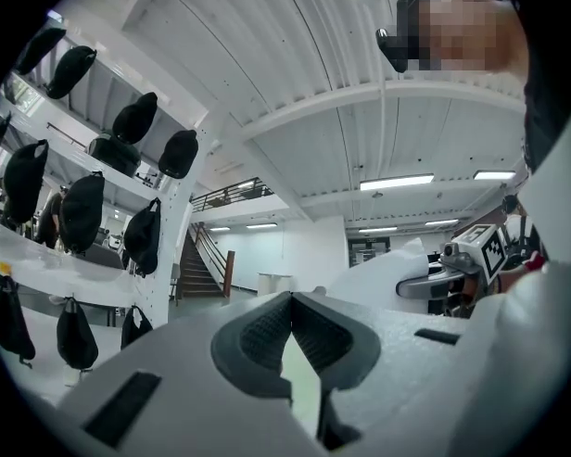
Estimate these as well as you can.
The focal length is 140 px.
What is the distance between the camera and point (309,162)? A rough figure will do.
213 cm.
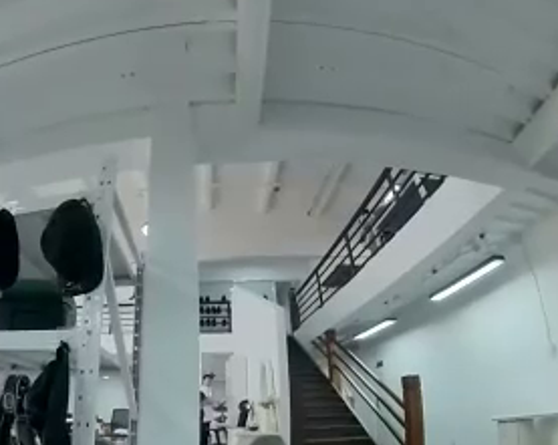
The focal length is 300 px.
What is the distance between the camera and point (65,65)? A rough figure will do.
133 cm.
